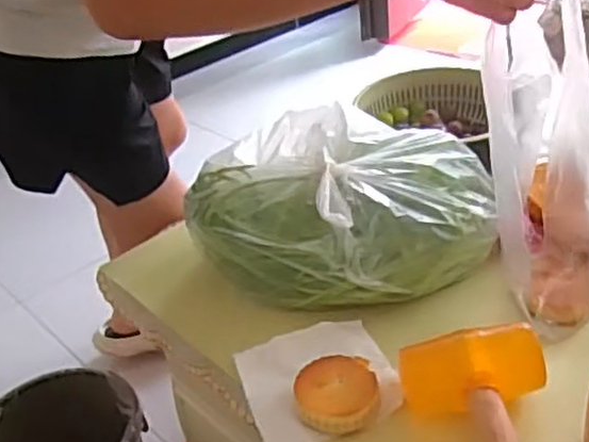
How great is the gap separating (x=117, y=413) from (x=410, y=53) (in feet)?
6.607

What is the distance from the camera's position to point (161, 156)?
919mm

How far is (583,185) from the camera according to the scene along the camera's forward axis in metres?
0.645

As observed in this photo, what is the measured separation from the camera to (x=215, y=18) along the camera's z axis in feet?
2.070

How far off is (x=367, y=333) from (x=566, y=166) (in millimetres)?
239

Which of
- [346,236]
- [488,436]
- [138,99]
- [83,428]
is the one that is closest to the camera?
[488,436]

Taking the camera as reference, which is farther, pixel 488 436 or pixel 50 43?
pixel 50 43

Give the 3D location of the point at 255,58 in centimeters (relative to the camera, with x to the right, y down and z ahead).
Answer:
(-15.4, -63.9, 287.9)

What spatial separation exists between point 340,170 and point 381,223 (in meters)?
0.076

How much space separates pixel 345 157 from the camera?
2.510ft

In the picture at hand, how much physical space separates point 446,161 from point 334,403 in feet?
0.966

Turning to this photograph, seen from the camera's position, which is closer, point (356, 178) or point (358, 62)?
point (356, 178)

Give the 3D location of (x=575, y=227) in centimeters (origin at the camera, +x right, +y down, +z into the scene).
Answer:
(25.5, 0.6, 65.6)

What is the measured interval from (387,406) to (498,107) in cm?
28.8

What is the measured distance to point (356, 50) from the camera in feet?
9.135

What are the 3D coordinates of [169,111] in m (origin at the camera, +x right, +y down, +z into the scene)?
(-0.190, -0.168, 1.122)

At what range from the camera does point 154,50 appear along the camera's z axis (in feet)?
3.476

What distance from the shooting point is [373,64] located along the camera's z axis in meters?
2.689

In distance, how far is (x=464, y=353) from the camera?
1.962 feet

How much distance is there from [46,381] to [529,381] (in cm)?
70.9

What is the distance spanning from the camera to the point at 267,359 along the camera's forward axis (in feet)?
2.209

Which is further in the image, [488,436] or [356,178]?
[356,178]

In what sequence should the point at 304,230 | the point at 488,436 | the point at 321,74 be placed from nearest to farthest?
the point at 488,436, the point at 304,230, the point at 321,74
